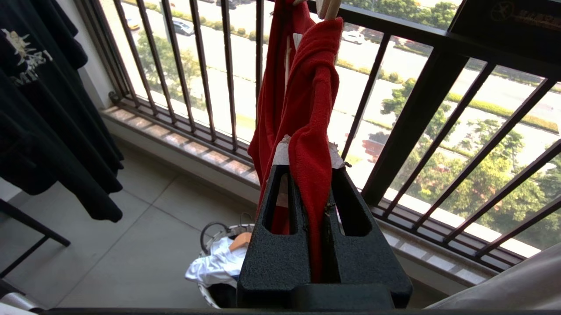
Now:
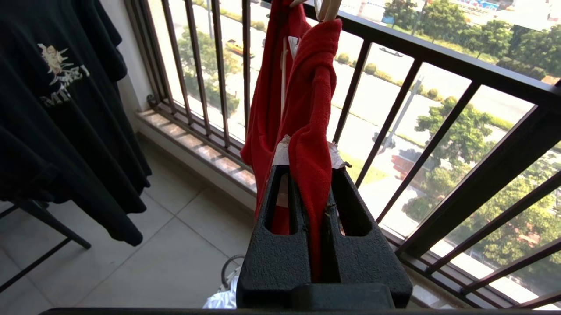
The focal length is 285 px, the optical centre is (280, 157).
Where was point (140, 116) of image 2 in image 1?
[104, 113]
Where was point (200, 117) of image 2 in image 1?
[165, 108]
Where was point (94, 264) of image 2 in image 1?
[75, 259]
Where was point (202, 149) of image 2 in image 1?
[170, 137]
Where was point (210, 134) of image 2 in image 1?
[175, 121]
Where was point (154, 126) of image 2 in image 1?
[119, 122]
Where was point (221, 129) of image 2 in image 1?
[185, 117]
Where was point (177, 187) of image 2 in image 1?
[150, 178]
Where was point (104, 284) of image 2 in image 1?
[88, 275]
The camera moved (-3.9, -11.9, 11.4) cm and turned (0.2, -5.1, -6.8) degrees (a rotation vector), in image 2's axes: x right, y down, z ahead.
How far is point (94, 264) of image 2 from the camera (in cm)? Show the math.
Match in image 1: (75, 259)
Lens distortion: small
Without the rotation = (75, 259) rotated by (-0.2, 5.1, 6.8) degrees = (101, 232)
Parallax in y = 232 − 264 = -32 px
Pixels from centre = 232 − 157 = 75 px
Depth = (focal length × move down − pixels from centre × move ahead) / parallax = (285 × (-11.9) − 75 × 11.4) / (-32) = (-3391.5 − 855) / (-32) = -4246.5 / (-32) = 132.7 cm
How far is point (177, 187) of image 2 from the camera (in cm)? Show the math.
Match in image 1: (150, 178)
Lens distortion: small
Without the rotation = (150, 178) rotated by (-0.2, 5.1, 6.8) degrees = (178, 165)
Parallax in y = 165 − 187 = -22 px
Pixels from centre = 165 − 157 = 8 px
Depth = (focal length × move down − pixels from centre × move ahead) / parallax = (285 × (-11.9) − 8 × 11.4) / (-22) = (-3391.5 − 91.2) / (-22) = -3482.7 / (-22) = 158.3 cm
